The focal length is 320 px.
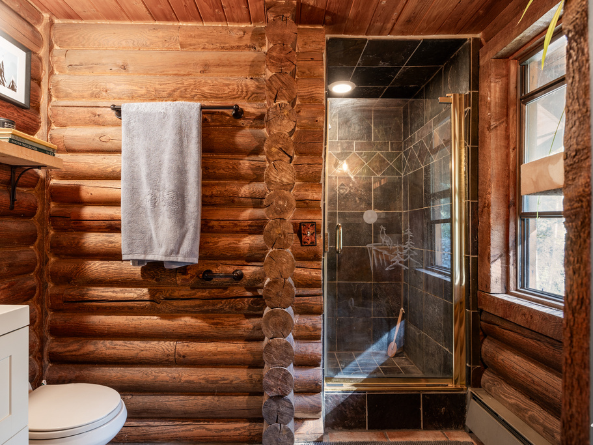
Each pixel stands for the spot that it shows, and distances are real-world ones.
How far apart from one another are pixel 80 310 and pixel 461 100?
9.32 ft

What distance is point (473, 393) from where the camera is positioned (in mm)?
2049

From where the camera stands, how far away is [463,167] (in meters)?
2.16

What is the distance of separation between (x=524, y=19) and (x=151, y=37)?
7.14 ft

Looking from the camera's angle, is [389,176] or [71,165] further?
[389,176]

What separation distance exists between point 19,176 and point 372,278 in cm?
228

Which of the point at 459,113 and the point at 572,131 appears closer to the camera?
the point at 572,131

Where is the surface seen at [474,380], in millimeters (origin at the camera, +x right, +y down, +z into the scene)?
(1138, 1015, 2083)

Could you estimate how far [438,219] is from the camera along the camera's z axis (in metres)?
2.27

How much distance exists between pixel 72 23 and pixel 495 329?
325 centimetres

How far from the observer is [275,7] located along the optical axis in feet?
5.65

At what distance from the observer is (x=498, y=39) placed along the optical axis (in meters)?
1.94

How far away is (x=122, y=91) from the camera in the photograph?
1.97 meters

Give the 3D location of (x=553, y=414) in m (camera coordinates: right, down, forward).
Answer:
(1.23, 0.92, 1.57)

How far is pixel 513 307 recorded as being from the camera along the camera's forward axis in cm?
181

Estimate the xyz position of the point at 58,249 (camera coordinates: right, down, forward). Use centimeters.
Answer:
(-150, 17, 196)

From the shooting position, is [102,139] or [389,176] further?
[389,176]

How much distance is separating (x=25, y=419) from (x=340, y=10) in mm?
2409

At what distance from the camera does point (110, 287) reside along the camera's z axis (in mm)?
1984

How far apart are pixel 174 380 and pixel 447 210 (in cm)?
210

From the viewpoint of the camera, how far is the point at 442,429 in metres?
2.09
